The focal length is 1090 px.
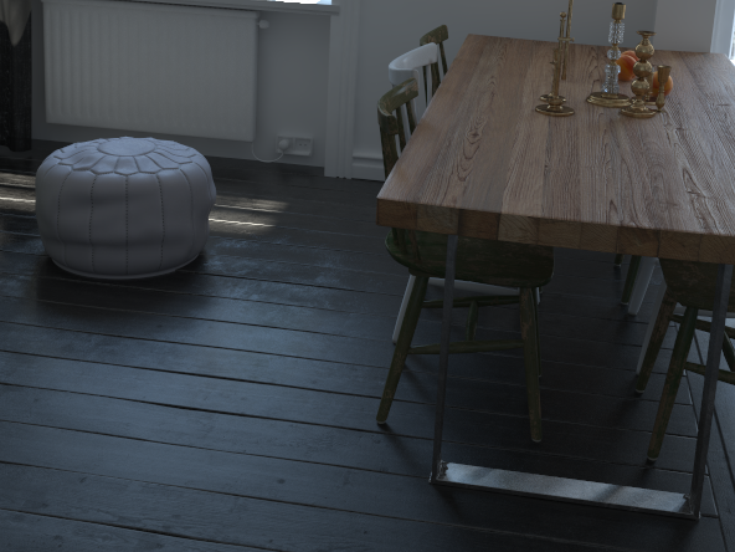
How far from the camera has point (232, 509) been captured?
2528 mm

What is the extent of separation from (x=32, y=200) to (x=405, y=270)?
1.57m

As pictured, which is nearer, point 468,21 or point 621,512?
point 621,512

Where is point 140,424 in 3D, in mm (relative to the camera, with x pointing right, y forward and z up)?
(-570, 2848, -367)

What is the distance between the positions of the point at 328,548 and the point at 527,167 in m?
0.97

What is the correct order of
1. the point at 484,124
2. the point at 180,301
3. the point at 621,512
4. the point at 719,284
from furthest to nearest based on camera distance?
the point at 180,301
the point at 484,124
the point at 621,512
the point at 719,284

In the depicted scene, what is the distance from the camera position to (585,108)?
3.21 meters

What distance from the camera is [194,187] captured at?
3.69 metres

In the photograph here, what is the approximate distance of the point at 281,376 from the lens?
3112 mm

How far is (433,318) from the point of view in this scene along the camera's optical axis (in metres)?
3.51

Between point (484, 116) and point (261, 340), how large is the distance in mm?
941

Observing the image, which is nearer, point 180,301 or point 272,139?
point 180,301

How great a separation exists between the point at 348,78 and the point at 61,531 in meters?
2.71

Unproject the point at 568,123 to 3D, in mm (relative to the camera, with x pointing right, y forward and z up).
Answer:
(563, 3030, 424)

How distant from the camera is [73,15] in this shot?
4.84 meters

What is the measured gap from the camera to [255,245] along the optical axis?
403 centimetres

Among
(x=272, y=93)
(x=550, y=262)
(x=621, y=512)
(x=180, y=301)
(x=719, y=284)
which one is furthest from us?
(x=272, y=93)

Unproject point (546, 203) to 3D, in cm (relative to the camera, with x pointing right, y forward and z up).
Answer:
(39, 235, 16)

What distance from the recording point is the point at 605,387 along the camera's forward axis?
3.14 m

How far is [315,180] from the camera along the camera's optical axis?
4.79 metres

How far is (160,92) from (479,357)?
2322mm

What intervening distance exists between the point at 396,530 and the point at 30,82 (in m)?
3.18

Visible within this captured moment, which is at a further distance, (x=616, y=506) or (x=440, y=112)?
(x=440, y=112)
